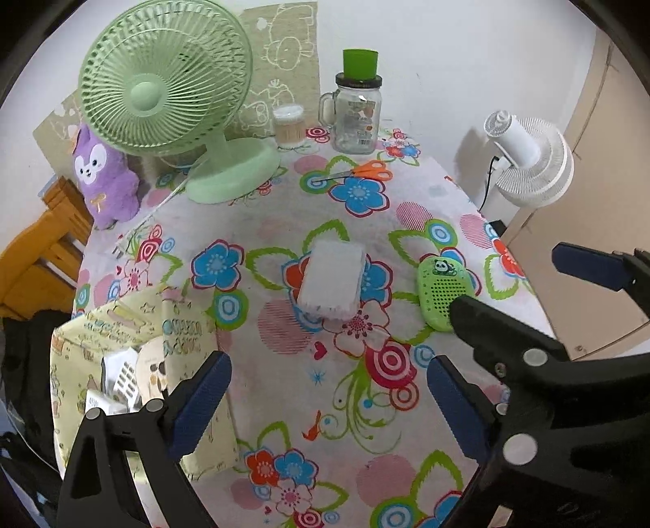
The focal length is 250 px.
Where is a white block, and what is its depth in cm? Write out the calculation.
Position in the image: (330, 286)
Edge pixels: (304, 274), (360, 283)
Size in pixels = sqrt((360 - 304)^2 + (283 - 274)^2) = 57 px
Physical size ≈ 5.6 cm
Distance from the camera = focal length * physical size / size in pixels = 250 * 5.6 / 57 = 24.6 cm
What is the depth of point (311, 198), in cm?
34.1
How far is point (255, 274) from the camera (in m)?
0.282
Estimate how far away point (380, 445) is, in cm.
19.6
